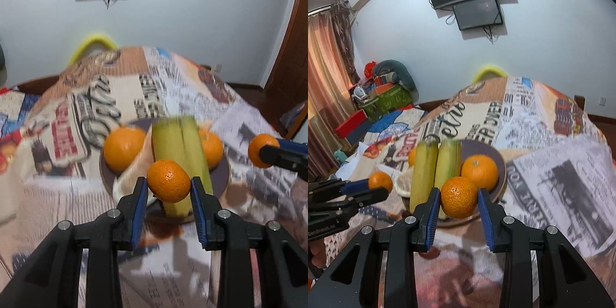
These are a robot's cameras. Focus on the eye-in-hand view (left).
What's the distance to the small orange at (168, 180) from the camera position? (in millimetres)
~108 mm.
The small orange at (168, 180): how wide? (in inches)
~1 in.
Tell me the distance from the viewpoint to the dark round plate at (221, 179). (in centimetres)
~23 cm.
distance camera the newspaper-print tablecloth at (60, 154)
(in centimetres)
~22 cm.
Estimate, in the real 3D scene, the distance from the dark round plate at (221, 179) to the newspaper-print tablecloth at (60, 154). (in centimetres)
~25 cm.
